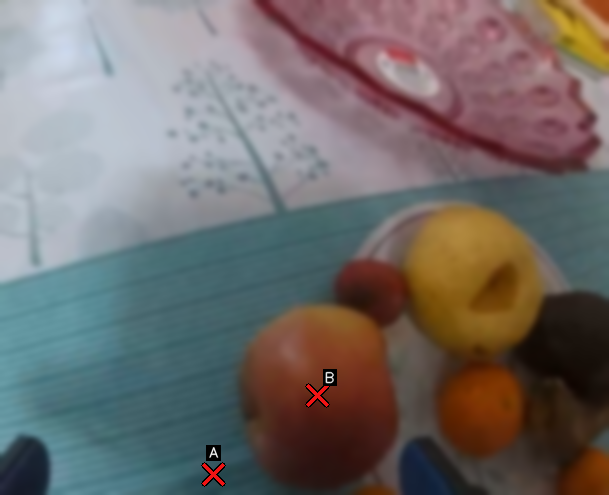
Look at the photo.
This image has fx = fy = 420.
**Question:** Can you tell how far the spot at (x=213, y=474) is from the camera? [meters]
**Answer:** About 0.154 m

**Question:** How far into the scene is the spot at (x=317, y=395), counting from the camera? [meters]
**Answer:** About 0.123 m

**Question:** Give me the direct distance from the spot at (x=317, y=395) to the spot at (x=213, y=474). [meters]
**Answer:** About 0.072 m

